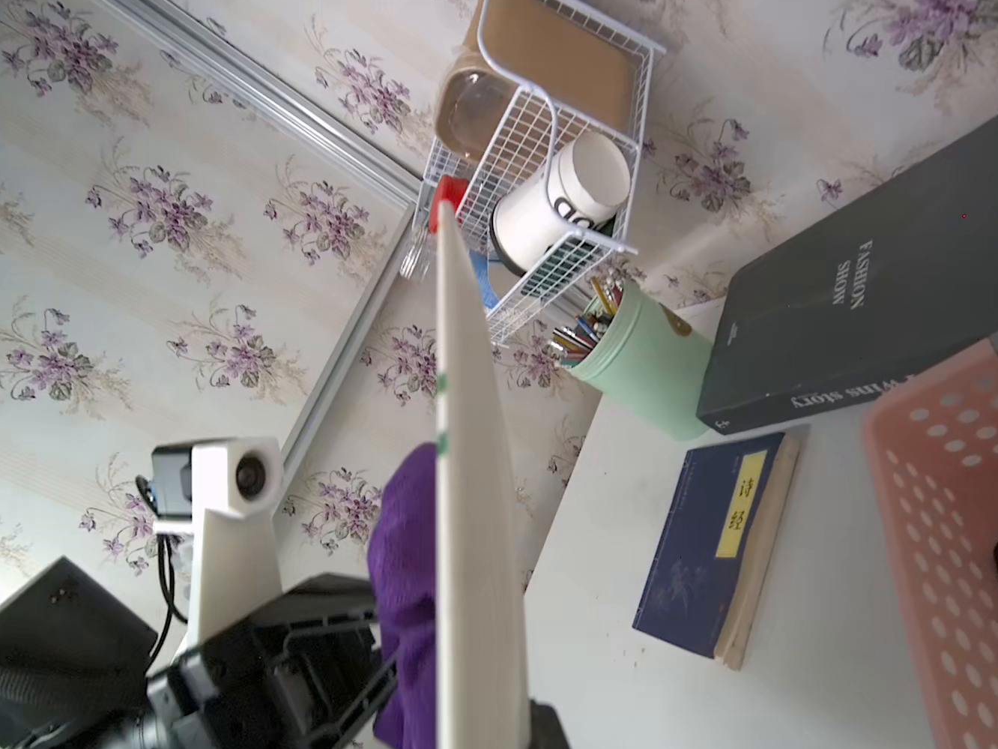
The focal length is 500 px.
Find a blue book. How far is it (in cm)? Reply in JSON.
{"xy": [733, 488], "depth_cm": 46.0}
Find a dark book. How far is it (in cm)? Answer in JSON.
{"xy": [952, 250], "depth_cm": 33.5}
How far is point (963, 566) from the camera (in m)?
0.266
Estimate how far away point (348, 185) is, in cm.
75.5
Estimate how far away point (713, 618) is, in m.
0.410
